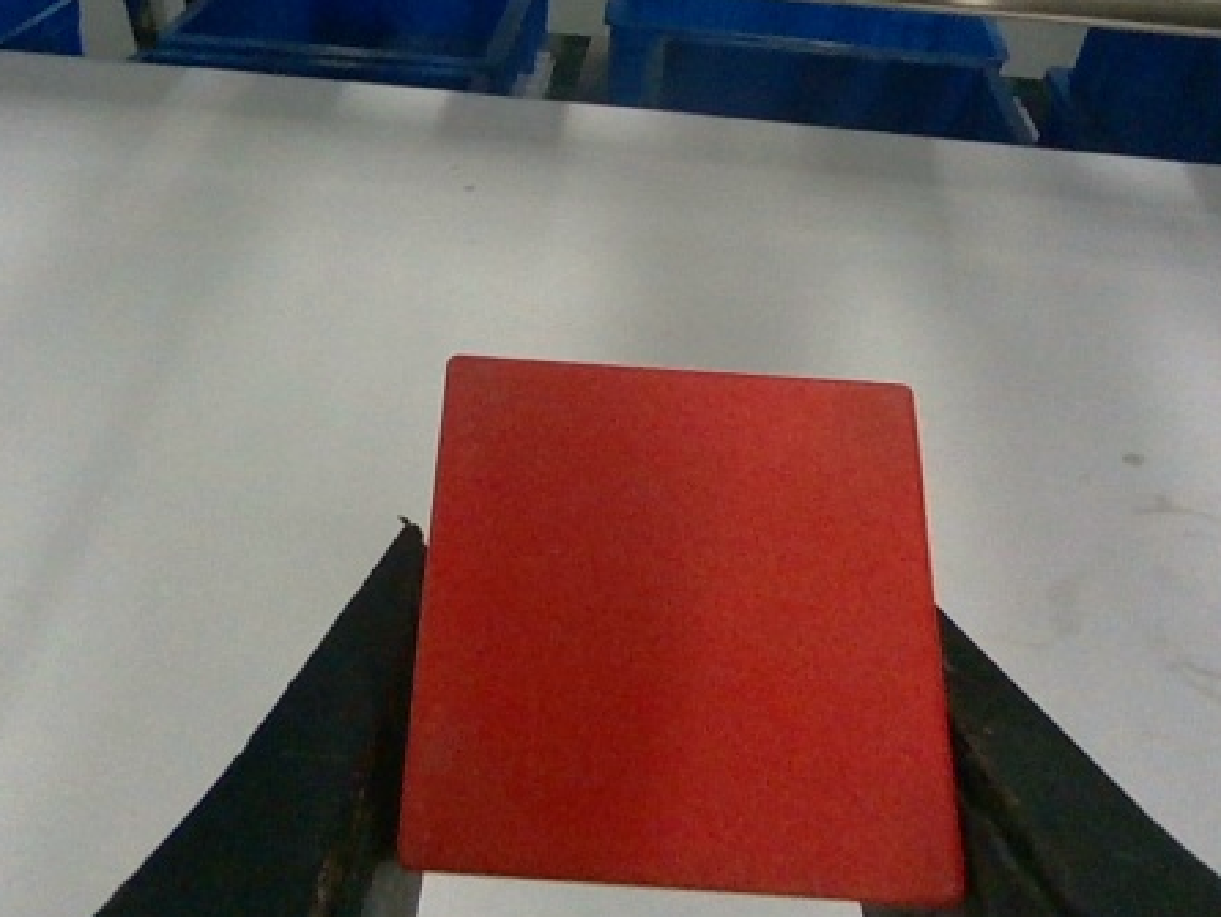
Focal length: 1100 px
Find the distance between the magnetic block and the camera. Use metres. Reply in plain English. Roughly 0.074 meters from the viewpoint.
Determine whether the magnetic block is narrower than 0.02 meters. No
